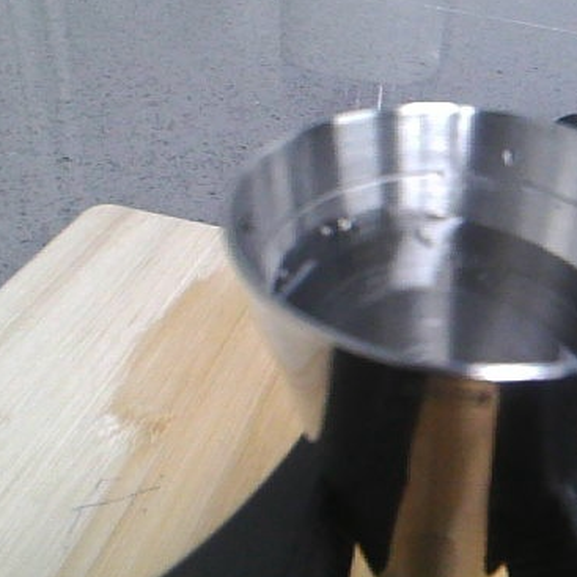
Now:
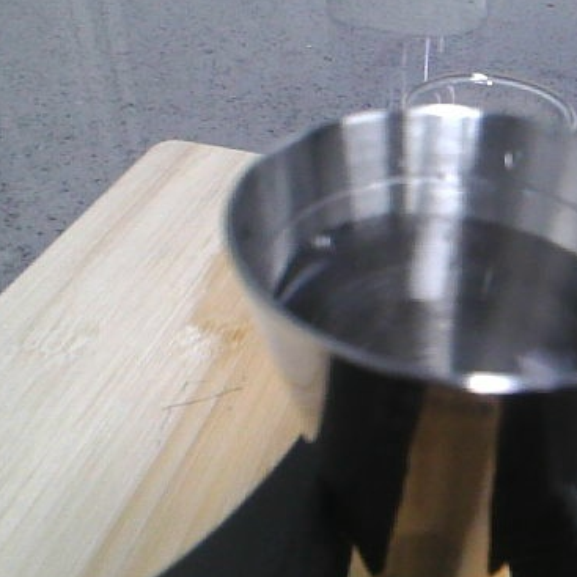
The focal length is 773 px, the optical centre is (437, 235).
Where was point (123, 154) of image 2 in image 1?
[54, 213]
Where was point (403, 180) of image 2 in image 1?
moved
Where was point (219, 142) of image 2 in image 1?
[156, 205]
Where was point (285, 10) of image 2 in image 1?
[235, 62]
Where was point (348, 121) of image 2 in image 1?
moved
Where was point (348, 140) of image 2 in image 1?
moved
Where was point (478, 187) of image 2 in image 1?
moved
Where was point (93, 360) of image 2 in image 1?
[3, 452]
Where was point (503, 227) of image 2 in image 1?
moved
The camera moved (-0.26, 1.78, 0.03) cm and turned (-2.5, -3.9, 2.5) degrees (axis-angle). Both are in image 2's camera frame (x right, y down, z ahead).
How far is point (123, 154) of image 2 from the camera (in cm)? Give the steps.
In image 1: (54, 213)
Lens distortion: small
With the camera's turn undone = (54, 213) rotated by (2.5, 3.9, -2.5) degrees = (116, 196)
Shift in y = 196 − 154 = 42 px
Pixels from centre = 196 − 235 = -39 px
Depth = (focal length × move down − pixels from centre × move ahead) / shift = (773 × 1.78 − (-39) × 0.03) / 42 = (1375.94 − (-1.17)) / 42 = 1377.11 / 42 = 32.8 cm
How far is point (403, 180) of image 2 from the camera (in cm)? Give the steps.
In image 1: it moved, so can't triangulate
Depth by eye ≈ 9.2 cm
